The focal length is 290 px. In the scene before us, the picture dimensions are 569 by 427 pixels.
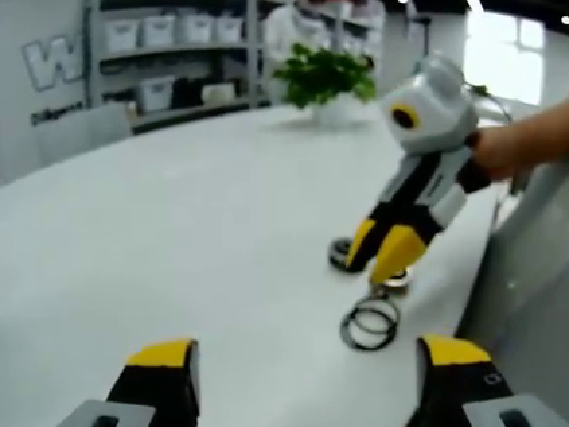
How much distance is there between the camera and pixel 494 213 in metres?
0.39

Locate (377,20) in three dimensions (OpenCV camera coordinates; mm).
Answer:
(1421, -3033, 3610)

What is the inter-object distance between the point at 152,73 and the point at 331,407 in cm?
286.9

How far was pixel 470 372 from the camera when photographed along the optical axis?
6.8 centimetres

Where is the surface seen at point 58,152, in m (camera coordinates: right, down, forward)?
(-0.951, -0.245, 0.907)

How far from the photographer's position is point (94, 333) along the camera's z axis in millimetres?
216

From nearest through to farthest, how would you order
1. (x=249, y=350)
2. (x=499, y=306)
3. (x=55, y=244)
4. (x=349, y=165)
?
(x=249, y=350)
(x=499, y=306)
(x=55, y=244)
(x=349, y=165)

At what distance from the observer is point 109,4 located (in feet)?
5.07

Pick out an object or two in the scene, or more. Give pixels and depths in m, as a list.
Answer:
- potted plant [326,77]: 0.849 m

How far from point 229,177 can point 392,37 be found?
5.14 metres

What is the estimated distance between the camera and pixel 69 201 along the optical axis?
1.623ft

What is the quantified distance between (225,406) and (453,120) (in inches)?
10.73

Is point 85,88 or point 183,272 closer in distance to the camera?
point 183,272

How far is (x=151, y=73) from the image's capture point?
2.27 meters

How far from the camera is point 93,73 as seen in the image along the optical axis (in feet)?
4.92

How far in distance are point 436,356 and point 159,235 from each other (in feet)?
1.21

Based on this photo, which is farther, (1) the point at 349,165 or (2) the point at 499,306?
(1) the point at 349,165

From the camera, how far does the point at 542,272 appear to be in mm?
202
